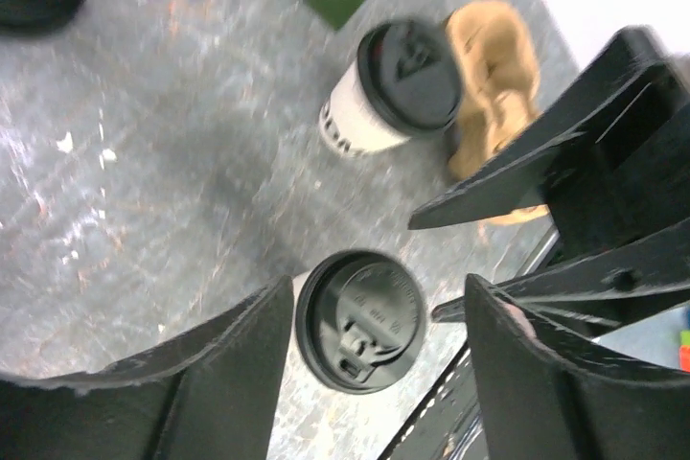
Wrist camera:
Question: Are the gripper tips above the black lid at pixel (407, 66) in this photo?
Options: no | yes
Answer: no

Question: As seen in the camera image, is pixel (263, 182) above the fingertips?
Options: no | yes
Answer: yes

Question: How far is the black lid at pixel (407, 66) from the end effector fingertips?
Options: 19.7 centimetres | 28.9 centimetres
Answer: 19.7 centimetres

